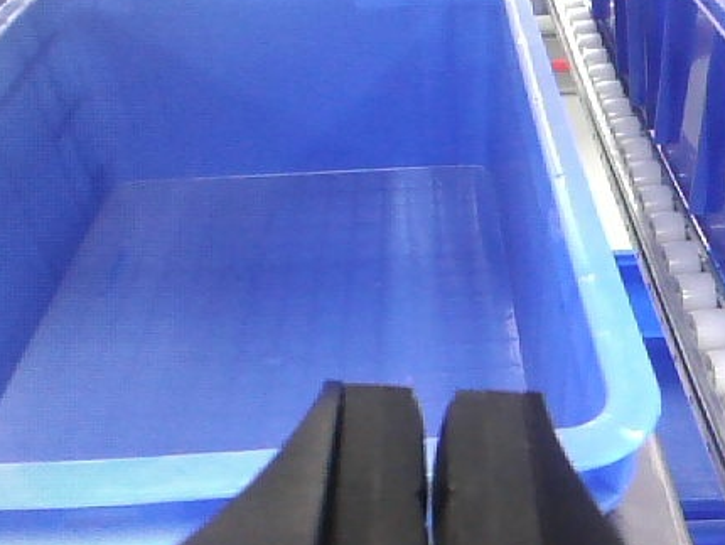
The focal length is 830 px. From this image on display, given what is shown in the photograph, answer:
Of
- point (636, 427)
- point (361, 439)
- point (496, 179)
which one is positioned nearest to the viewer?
point (361, 439)

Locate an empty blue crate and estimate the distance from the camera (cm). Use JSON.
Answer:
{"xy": [260, 297], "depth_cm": 52.8}

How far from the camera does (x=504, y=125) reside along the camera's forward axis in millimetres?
499

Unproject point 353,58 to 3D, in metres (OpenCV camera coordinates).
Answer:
(-0.006, -0.150, 0.582)

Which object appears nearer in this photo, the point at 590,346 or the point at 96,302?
the point at 590,346

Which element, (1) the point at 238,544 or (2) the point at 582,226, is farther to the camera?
(2) the point at 582,226

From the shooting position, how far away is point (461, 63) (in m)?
0.577

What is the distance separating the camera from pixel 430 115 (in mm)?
605

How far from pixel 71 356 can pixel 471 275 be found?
0.244 metres

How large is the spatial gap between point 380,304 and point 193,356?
0.378ft

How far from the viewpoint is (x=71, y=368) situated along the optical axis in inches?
19.31

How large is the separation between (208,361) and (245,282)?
73mm

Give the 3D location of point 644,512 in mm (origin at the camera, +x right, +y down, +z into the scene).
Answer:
(125, 106, 367)

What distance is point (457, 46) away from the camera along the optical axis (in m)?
0.571

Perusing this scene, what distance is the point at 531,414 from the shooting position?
0.368 ft

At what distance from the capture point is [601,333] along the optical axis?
25.7 centimetres

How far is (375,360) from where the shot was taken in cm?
47.6

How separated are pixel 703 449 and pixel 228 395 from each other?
0.881 feet
